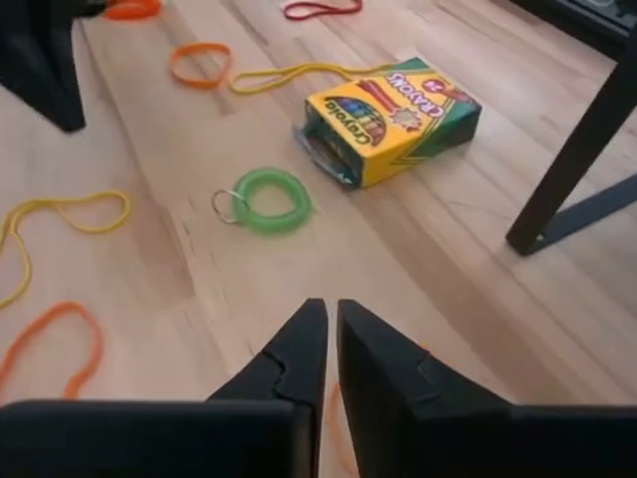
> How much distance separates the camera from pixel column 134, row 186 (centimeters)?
Somewhere near 28.3 centimeters.
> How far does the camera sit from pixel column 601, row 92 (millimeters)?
Looks like 173 millimeters.
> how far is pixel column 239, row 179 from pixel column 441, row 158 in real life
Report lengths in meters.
Just about 0.139 meters.
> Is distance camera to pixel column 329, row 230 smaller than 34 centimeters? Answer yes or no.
Yes
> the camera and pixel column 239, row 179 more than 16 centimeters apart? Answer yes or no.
Yes
